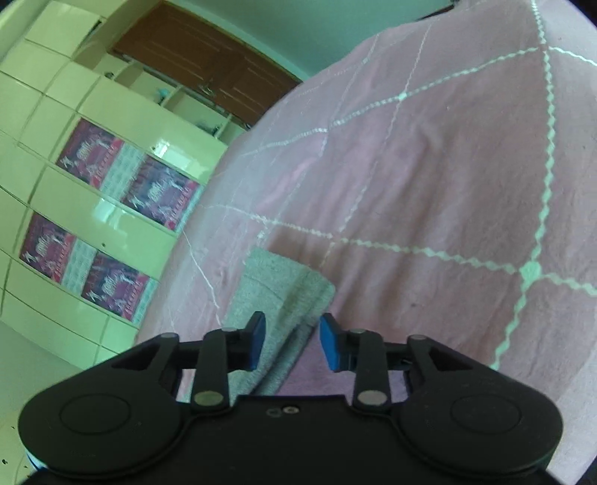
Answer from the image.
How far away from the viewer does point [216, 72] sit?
6.8 feet
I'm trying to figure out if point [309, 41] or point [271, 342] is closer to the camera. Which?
point [271, 342]
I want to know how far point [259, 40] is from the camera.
7.0 feet
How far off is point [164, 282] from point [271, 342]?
3.1 feet
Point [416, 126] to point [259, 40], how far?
9.3 feet
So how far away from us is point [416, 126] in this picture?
0.6 feet
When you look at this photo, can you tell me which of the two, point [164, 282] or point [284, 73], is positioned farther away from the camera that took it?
point [284, 73]
